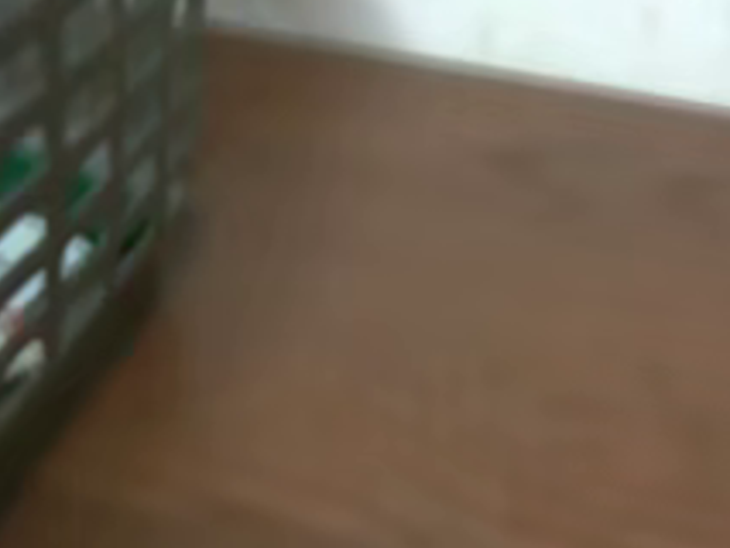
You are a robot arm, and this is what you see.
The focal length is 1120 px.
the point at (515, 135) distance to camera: 22.5in
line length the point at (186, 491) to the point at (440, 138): 10.2in
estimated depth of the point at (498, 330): 17.3in
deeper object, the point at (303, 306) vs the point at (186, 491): The point at (303, 306)
